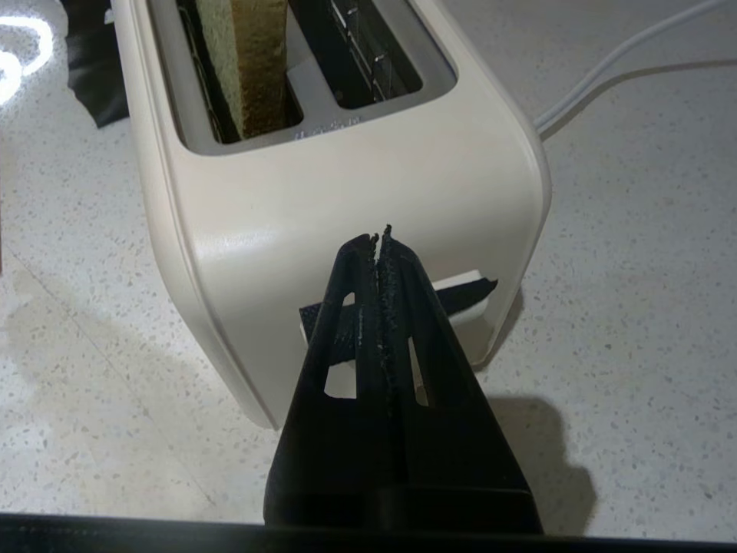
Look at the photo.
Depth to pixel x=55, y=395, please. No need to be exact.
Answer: 265 mm
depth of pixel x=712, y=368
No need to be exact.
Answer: 298 mm
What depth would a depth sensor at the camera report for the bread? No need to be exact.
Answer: 160 mm
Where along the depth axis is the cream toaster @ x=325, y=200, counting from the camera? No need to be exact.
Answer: 139 mm
